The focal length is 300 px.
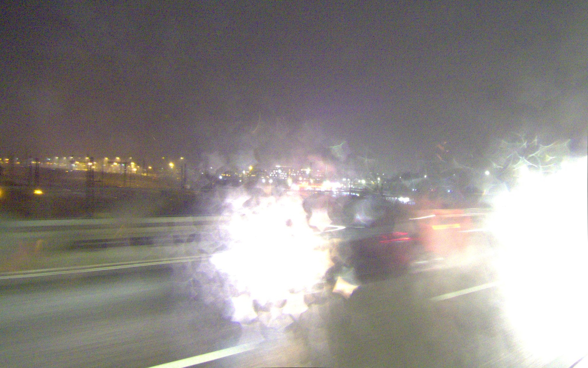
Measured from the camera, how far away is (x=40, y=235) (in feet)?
21.3

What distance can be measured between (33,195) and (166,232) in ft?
12.0

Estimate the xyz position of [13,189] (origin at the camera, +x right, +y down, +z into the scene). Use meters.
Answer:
(-7.07, 0.08, 7.55)

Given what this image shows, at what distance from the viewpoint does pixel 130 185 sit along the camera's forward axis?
341 inches

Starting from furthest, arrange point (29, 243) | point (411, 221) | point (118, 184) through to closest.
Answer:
point (118, 184), point (29, 243), point (411, 221)

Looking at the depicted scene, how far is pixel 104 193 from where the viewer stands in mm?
8395

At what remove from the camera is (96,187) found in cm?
826

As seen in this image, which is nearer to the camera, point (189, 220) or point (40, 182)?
point (189, 220)

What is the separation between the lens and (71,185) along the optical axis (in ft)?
26.3

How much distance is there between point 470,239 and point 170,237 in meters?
8.42

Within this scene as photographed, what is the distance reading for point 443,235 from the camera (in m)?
5.74

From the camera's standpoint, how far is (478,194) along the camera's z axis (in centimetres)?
1927

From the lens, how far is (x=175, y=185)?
9204mm

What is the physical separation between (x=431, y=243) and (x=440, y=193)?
12.0 metres

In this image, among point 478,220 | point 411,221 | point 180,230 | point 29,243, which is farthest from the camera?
point 478,220

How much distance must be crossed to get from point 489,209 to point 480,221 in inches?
31.5

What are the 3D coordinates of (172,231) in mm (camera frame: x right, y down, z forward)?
(-2969, 1048, 7260)

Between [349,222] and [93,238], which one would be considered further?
[93,238]

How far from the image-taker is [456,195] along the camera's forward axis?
57.5ft

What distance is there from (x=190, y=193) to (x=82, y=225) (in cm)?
380

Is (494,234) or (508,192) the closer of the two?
(494,234)

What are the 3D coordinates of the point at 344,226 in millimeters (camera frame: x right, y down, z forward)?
(771, 613, 4757)

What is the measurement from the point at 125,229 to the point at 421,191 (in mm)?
13735
